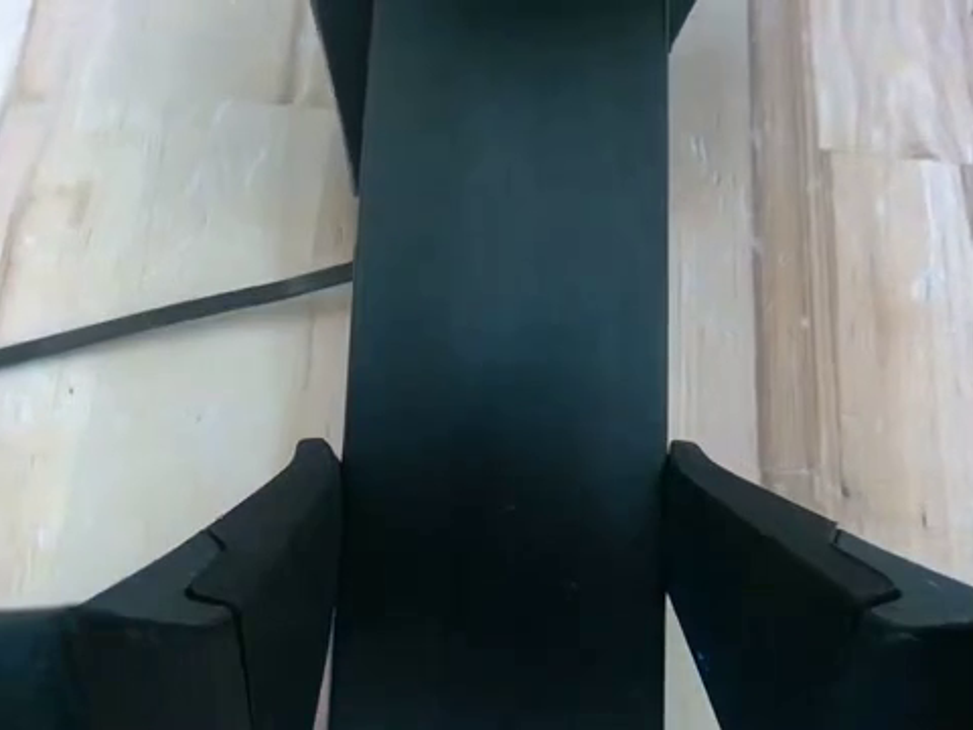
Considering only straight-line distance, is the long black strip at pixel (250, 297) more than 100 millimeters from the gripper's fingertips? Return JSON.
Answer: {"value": false}
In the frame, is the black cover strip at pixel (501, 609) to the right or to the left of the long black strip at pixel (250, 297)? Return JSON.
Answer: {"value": "right"}
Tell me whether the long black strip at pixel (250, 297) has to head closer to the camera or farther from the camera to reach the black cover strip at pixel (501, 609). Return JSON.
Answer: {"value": "closer"}
